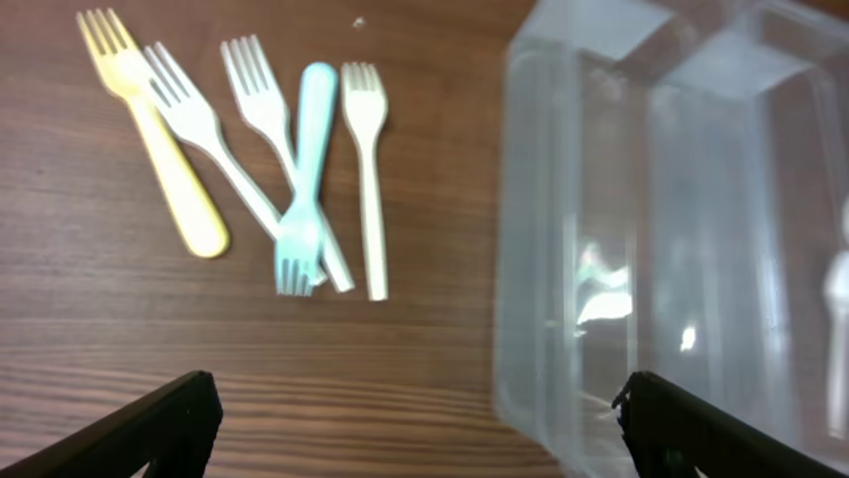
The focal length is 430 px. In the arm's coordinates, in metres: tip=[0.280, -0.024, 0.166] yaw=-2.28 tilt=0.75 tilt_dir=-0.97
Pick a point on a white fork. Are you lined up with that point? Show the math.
White fork: at (260, 101)
Spot straight below the gripper: (354, 368)
Offset right in the picture ≈ -0.070 m
Offset up in the picture ≈ 0.167 m
Picture right, in the arm's axes = (cos(yaw), sin(yaw)) = (cos(-2.28), sin(-2.28)) = (-0.651, -0.759)
Picture up, in the arm's axes = (-sin(yaw), cos(yaw)) = (0.759, -0.651)
Move = offset right × picture right + offset up × picture up = -0.070 × (-0.651, -0.759) + 0.167 × (0.759, -0.651) = (0.172, -0.056) m
Goal = tip + move = (0.280, -0.024) + (0.172, -0.056) = (0.452, -0.080) m
Distance to move = √(0.172² + (-0.056)²) = 0.181 m
Lined up (within 0.02 m)? 0.181 ≥ 0.02, so no
